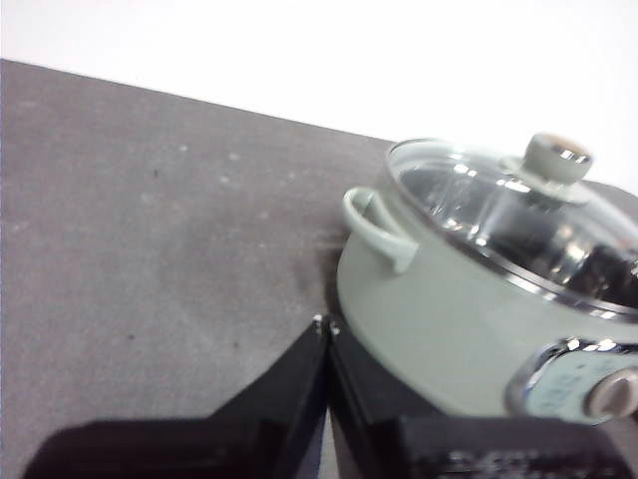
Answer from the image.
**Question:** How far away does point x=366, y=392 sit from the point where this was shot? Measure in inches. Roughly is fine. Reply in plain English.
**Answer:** The estimated depth of point x=366, y=392 from the camera is 3 inches.

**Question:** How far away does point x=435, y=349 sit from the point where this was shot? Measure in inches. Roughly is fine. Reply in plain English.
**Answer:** The estimated depth of point x=435, y=349 from the camera is 12 inches.

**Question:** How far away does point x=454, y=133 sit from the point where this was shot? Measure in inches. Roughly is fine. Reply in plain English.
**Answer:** The estimated depth of point x=454, y=133 from the camera is 35 inches.

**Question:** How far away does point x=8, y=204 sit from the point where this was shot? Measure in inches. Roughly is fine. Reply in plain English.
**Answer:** The estimated depth of point x=8, y=204 from the camera is 16 inches.

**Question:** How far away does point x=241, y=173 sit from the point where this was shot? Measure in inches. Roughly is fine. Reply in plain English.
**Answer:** The estimated depth of point x=241, y=173 from the camera is 23 inches.

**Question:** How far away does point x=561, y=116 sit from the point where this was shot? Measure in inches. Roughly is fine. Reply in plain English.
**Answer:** The estimated depth of point x=561, y=116 from the camera is 36 inches.

